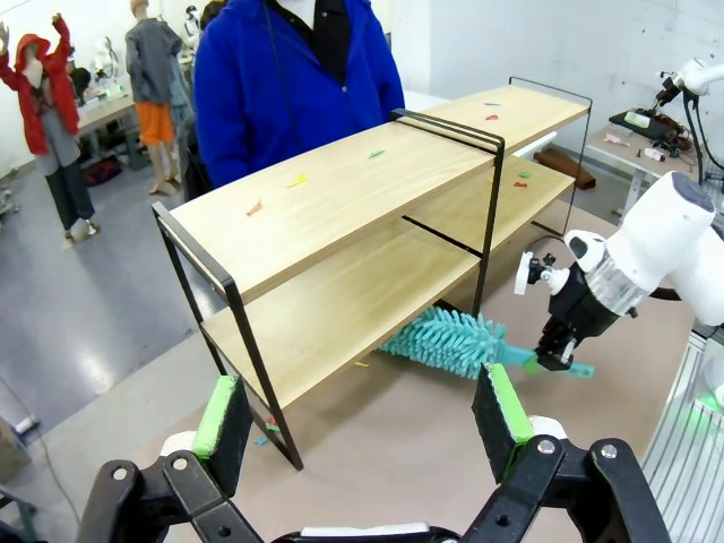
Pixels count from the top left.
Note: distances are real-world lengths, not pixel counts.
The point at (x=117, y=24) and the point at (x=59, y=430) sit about 430.4 centimeters from each other.
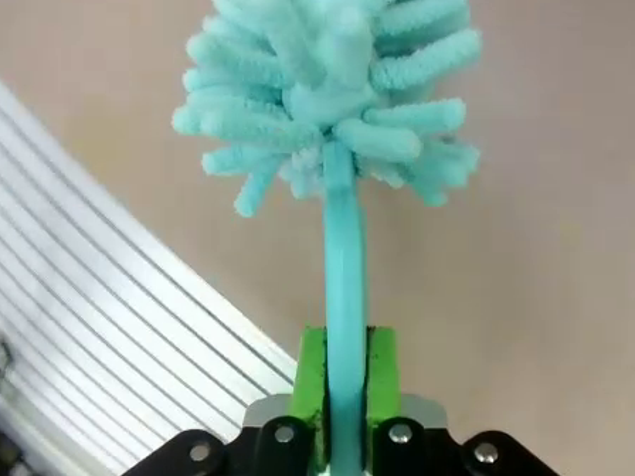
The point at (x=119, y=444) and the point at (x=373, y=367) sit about 56.4 centimeters from each other.
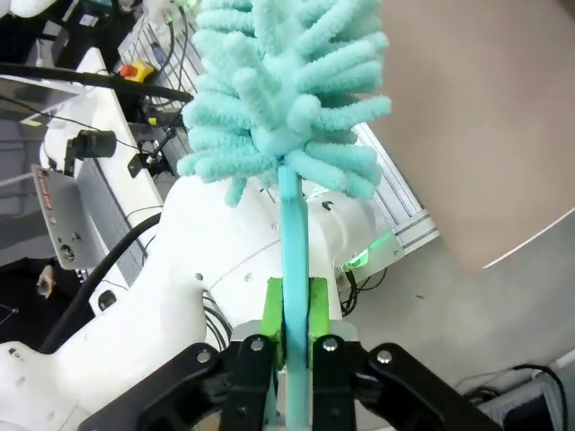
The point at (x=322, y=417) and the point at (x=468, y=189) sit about 44.7 centimeters from each other.
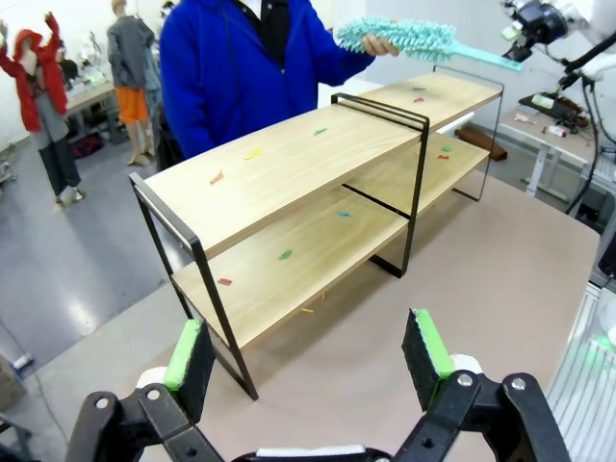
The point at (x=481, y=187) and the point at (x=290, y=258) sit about 73.7 centimeters from each other.
